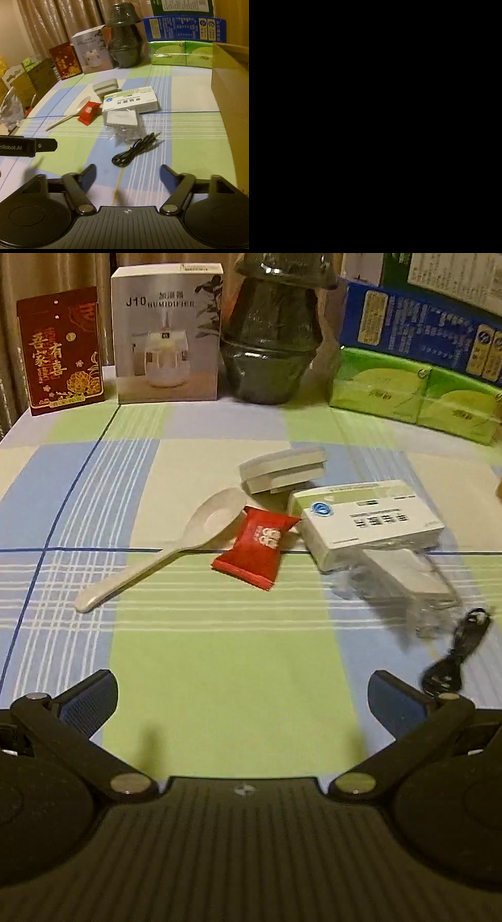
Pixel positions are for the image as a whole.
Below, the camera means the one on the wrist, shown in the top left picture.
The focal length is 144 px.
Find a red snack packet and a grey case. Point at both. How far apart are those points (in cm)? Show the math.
Red snack packet: pixel (90, 113), depth ≈ 32.3 cm
Grey case: pixel (106, 87), depth ≈ 33.8 cm
Offset across the image ≈ 7.5 cm
Depth offset = 33.8 − 32.3 = 1.5 cm
Total distance = √(offset across the image² + depth offset²) = √(7.5² + 1.5²) = 7.6 cm
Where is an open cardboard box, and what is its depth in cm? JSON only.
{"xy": [247, 107], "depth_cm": 13.1}
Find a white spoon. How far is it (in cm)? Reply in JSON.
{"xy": [69, 117], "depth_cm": 36.8}
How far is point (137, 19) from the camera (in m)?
0.373
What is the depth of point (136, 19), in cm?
37.0
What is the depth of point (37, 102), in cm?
103.2
